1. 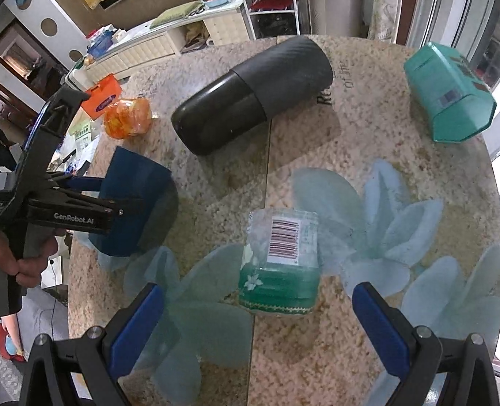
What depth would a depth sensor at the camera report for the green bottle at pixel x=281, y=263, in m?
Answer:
0.148 m.
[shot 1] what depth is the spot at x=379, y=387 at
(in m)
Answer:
0.140 m.
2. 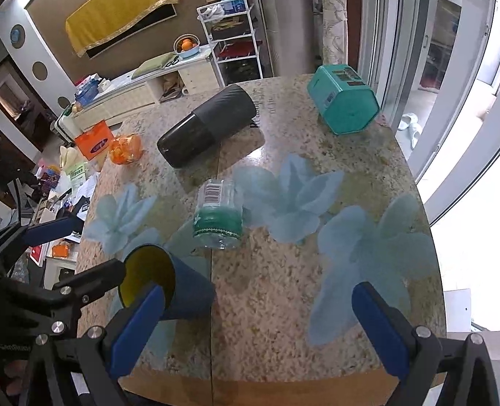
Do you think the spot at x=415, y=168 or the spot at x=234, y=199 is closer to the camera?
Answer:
The spot at x=234, y=199.
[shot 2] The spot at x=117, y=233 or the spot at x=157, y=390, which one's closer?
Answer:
The spot at x=157, y=390.
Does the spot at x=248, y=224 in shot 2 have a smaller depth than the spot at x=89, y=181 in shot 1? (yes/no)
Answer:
No.
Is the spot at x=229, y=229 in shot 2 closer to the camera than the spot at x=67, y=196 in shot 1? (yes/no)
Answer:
No.
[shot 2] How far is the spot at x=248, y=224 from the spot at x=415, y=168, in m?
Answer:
0.845 m.
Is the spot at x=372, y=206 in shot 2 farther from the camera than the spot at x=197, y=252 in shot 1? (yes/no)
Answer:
Yes.
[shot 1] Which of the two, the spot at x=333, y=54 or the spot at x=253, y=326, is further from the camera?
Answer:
The spot at x=333, y=54.
